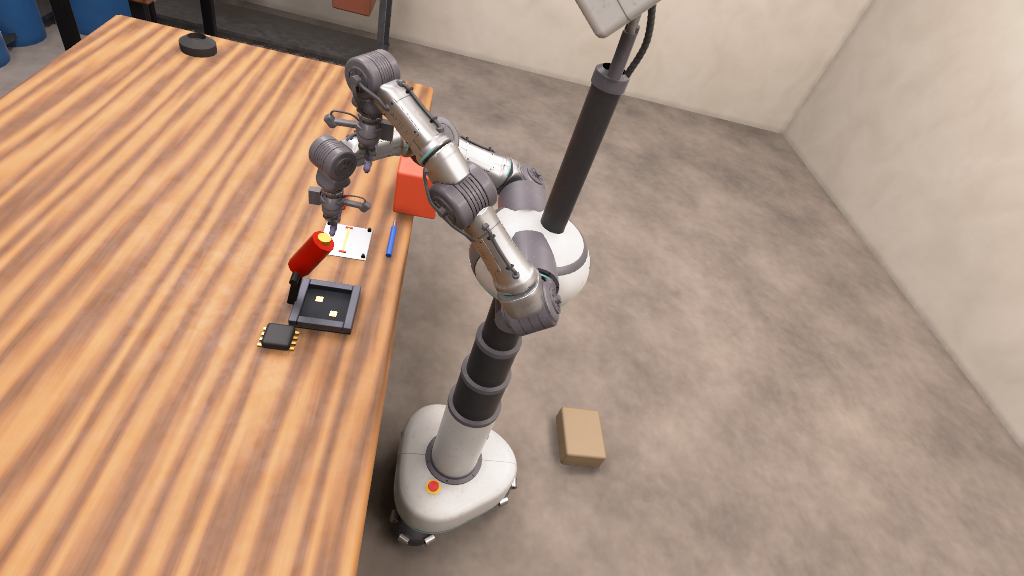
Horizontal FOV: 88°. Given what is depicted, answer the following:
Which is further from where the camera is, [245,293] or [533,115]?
[533,115]

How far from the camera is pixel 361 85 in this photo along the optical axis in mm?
764

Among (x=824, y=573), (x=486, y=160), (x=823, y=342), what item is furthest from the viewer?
(x=823, y=342)

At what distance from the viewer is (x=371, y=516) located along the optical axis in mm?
1792

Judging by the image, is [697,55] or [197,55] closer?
[197,55]

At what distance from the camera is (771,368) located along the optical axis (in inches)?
110.97

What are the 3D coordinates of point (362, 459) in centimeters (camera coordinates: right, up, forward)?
(-29.7, -34.0, 105.0)

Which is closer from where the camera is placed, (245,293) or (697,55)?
(245,293)

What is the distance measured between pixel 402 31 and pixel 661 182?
2502 millimetres

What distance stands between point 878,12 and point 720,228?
8.074 feet

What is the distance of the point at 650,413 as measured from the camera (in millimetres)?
2401

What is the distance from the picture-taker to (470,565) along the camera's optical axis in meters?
1.765

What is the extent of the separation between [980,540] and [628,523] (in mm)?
1723

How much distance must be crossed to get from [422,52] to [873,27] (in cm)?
371.1

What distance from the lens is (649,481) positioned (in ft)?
7.079

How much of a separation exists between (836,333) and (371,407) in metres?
3.045

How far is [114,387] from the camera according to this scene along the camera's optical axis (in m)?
1.024

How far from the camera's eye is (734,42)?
459.2 cm

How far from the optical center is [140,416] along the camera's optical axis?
99.9 cm

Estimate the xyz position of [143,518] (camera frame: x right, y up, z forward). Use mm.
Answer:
(-618, -386, 887)

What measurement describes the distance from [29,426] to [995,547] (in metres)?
3.474

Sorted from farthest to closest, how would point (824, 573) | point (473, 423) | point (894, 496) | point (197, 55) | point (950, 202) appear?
point (950, 202) > point (894, 496) > point (824, 573) > point (197, 55) > point (473, 423)

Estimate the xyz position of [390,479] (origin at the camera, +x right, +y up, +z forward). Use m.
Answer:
(-0.435, -0.686, 1.895)
